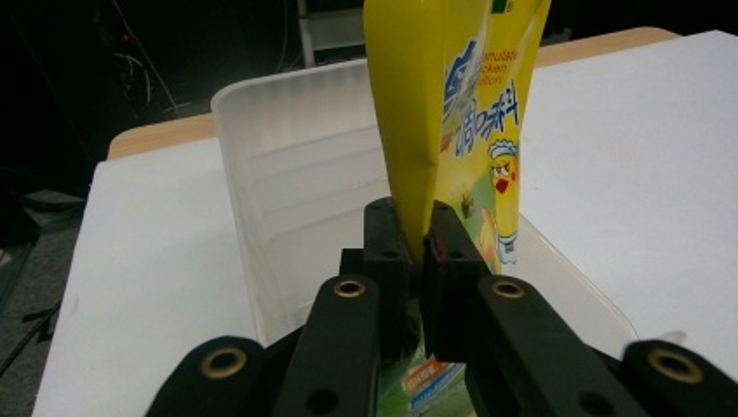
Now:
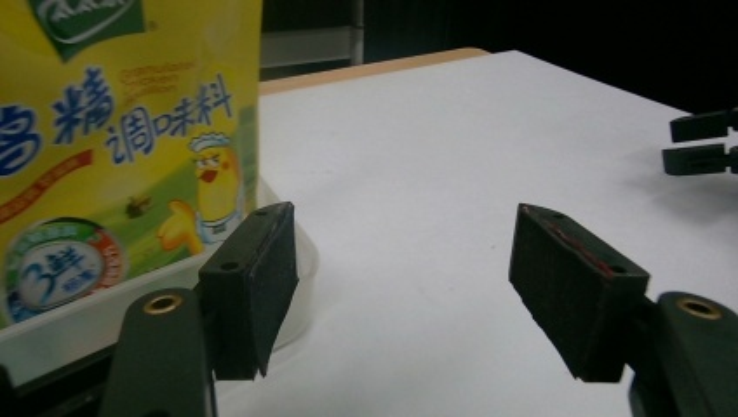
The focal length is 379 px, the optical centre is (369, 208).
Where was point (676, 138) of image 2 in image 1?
out of view
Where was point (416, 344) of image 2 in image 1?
out of view
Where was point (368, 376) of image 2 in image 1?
out of view
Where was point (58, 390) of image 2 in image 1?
on the gripper
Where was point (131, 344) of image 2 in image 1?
on the gripper
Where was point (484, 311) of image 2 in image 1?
out of view
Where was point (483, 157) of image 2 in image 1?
[720, 178]
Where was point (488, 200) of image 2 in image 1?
out of view
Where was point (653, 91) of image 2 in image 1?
out of view
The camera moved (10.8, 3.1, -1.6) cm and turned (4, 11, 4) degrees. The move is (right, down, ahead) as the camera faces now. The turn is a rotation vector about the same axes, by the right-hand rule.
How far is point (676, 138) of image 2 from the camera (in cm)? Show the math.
Same point in image 1: out of view, so can't triangulate
Depth by eye ≈ 35.3 cm
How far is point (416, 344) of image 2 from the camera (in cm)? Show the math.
Same point in image 1: out of view, so can't triangulate
Depth by eye ≈ 21.0 cm
